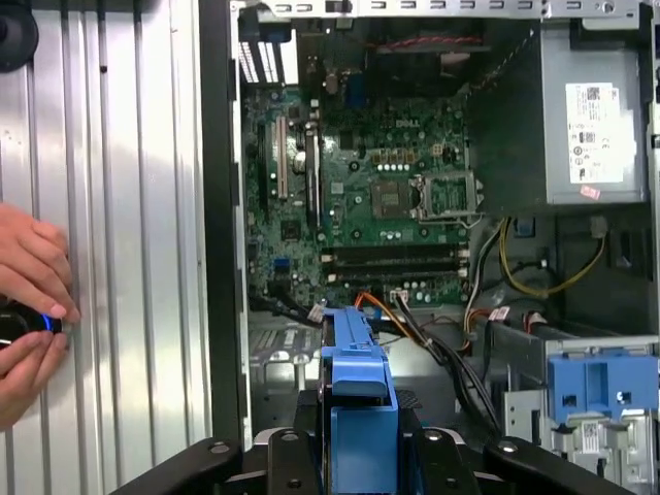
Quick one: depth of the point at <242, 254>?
294 millimeters
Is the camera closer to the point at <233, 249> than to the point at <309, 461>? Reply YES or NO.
NO
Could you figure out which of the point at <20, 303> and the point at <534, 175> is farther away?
the point at <20, 303>
